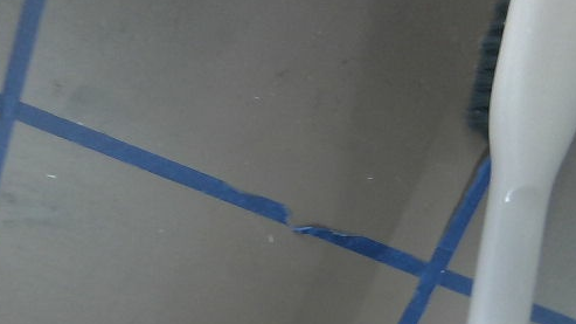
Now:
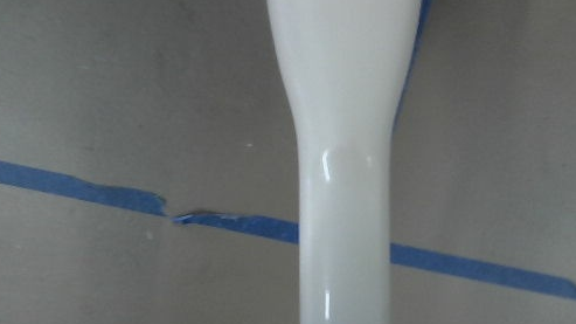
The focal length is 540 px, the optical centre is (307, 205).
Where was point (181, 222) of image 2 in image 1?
[300, 232]
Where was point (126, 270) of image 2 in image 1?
[245, 265]
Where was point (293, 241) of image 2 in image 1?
[388, 262]
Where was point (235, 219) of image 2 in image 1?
[344, 237]
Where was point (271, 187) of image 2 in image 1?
[380, 215]
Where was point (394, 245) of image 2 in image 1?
[469, 279]
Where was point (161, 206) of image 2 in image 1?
[287, 216]
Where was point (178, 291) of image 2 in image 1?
[283, 290]
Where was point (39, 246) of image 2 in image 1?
[179, 233]
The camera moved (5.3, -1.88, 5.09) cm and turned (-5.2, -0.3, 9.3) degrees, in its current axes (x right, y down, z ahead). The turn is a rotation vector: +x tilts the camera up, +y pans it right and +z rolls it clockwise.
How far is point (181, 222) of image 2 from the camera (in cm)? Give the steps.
Match in image 1: (300, 232)
Lens distortion: small
With the camera's turn undone = (300, 232) rotated by (5.2, 0.3, -9.3) degrees = (303, 184)
Disparity in x = 303 - 181 = 122 px
Pixels from centre = 303 - 307 = -4 px
Depth = (focal length · move right - pixels from centre · move ahead) / disparity = (540 · 5.3 - (-4) · 5.09) / 122 = (2862 - (-20.36)) / 122 = 2882.36 / 122 = 23.6 cm
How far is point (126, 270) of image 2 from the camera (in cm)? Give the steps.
Match in image 1: (245, 265)
Lens distortion: small
With the camera's turn undone = (245, 265) rotated by (5.2, 0.3, -9.3) degrees = (255, 225)
Disparity in x = 255 - 126 = 129 px
Pixels from centre = 255 - 307 = -52 px
Depth = (focal length · move right - pixels from centre · move ahead) / disparity = (540 · 5.3 - (-52) · 5.09) / 129 = (2862 - (-264.68)) / 129 = 3126.68 / 129 = 24.2 cm
